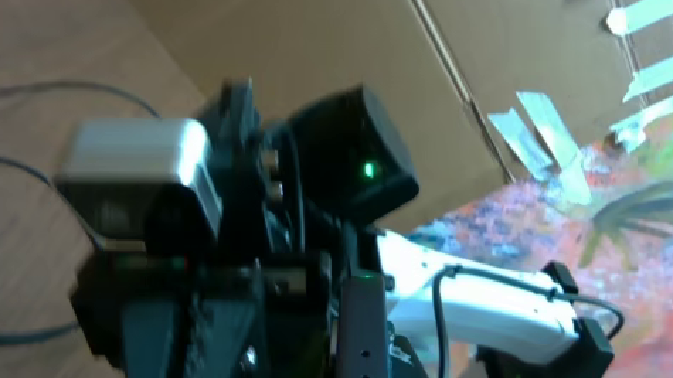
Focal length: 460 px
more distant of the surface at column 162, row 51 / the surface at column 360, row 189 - The surface at column 162, row 51
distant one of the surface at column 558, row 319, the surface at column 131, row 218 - The surface at column 558, row 319
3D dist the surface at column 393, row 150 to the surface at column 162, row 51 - 73cm
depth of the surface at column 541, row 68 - 85cm
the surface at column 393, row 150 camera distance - 24cm
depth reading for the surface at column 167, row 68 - 84cm
